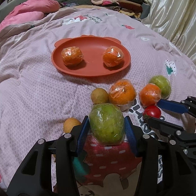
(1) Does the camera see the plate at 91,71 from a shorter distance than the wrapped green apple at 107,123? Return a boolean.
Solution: False
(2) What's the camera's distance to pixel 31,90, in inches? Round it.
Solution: I'd say 5 inches.
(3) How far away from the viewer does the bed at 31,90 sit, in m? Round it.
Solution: About 0.13 metres from the camera.
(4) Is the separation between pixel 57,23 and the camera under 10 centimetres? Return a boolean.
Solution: False
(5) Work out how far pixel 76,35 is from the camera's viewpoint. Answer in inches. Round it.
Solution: Approximately 8 inches.
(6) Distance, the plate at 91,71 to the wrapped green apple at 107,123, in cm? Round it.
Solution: Around 11 centimetres.
